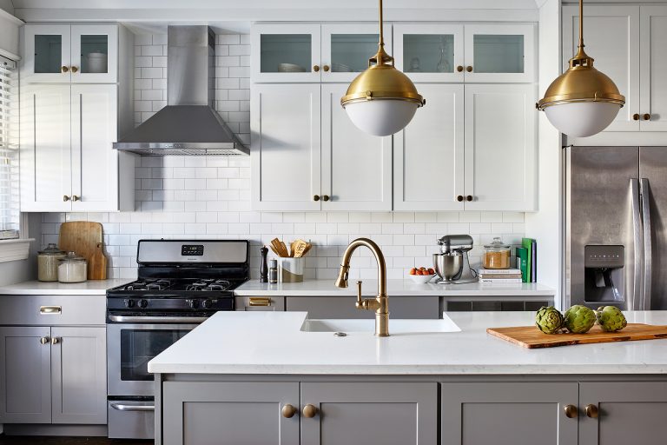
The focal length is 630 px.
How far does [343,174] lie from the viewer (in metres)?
4.40

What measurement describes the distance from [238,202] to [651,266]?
113 inches

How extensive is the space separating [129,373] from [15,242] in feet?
4.21

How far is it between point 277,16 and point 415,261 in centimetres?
205

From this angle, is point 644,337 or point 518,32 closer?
point 644,337

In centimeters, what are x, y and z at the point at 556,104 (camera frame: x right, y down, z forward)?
(85, -45, 238)

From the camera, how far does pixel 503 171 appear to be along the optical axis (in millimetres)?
4395

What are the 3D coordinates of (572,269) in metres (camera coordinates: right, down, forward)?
(1.48, 0.29, 3.89)

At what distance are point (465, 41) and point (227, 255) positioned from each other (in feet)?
7.61

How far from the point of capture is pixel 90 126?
14.4ft

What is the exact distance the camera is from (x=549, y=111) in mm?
2430

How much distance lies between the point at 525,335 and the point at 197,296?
7.41ft

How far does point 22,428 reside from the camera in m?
4.22

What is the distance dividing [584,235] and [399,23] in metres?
1.89

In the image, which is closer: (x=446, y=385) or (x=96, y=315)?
(x=446, y=385)

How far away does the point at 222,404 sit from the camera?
2.19 metres

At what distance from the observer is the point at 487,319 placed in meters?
2.88

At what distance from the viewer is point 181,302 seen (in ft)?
13.2

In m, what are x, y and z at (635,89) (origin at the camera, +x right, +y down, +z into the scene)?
(1.93, -0.85, 4.02)

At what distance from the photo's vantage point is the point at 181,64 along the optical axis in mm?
4477
